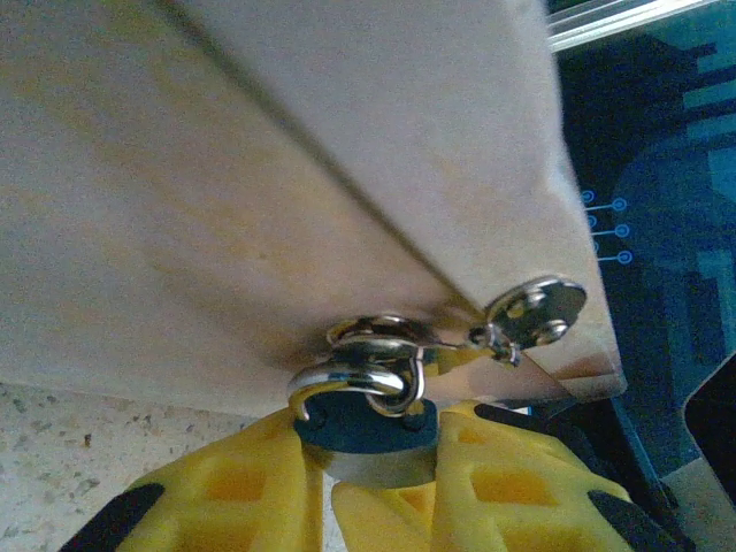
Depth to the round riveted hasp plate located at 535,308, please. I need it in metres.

Roughly 0.064 m

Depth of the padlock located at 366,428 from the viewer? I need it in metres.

Roughly 0.077 m

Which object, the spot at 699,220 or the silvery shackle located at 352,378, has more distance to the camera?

The spot at 699,220

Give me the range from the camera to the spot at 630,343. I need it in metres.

Roughly 0.589 m

